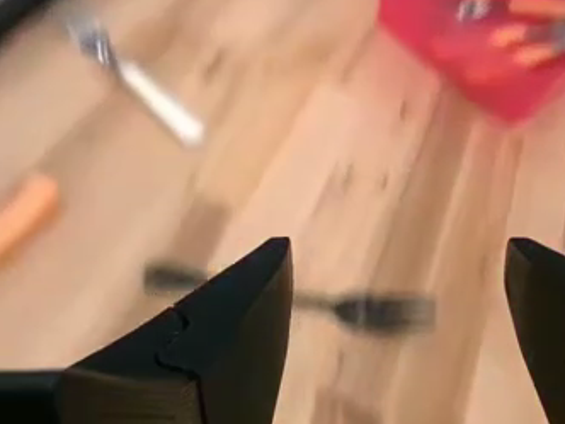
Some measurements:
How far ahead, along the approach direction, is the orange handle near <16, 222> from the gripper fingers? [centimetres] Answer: 19.3
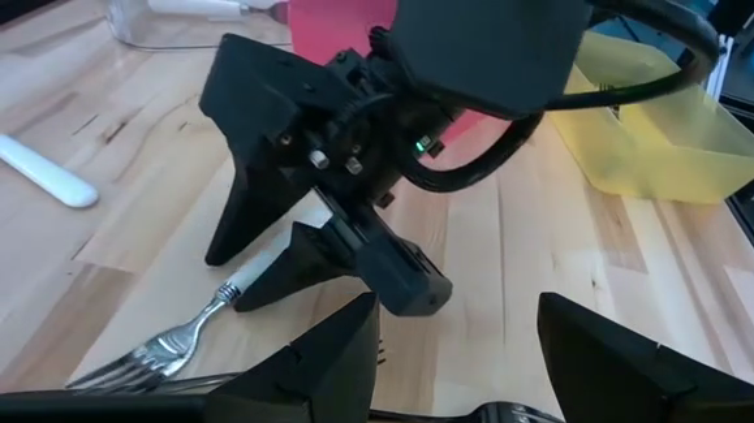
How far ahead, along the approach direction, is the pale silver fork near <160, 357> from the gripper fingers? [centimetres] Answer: 7.6
